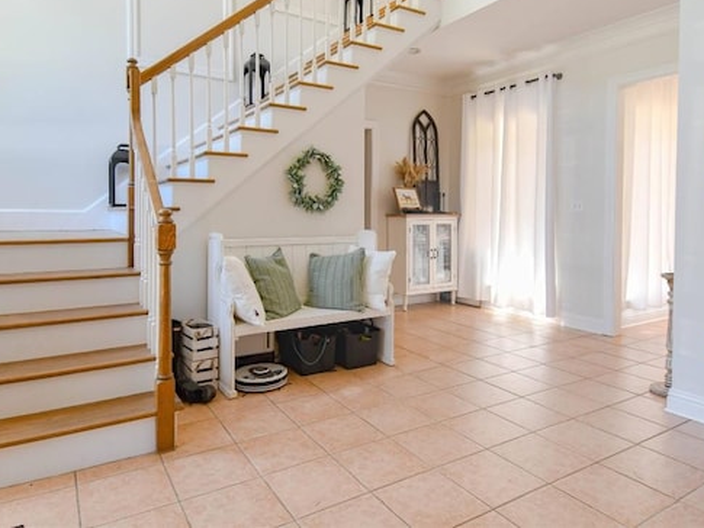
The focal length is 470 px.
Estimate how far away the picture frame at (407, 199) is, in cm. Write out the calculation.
Edge pixels: (394, 188), (421, 210)
True span ≈ 40.0 cm
Apparent span = √((421 - 394)² + (210 - 188)²) = 35 px
Distance from the camera = focal length · true span / apparent span = 470 · 40.0 / 35 = 537.1 cm
